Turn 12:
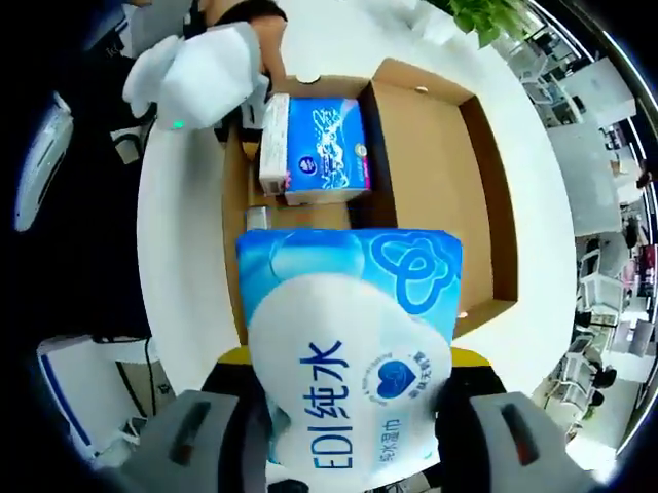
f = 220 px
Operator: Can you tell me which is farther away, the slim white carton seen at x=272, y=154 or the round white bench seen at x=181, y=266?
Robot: The round white bench.
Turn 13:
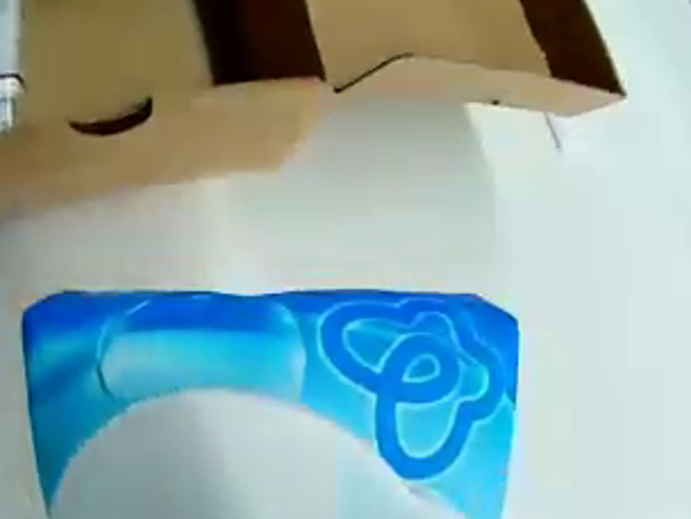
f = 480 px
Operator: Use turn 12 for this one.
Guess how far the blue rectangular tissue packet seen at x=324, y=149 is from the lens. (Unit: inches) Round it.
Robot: 9 inches.
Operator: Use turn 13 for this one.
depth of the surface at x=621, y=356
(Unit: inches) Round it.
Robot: 14 inches.
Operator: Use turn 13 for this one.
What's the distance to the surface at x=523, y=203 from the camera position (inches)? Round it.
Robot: 13 inches.
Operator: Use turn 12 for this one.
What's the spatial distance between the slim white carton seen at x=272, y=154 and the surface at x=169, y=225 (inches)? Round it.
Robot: 7 inches.
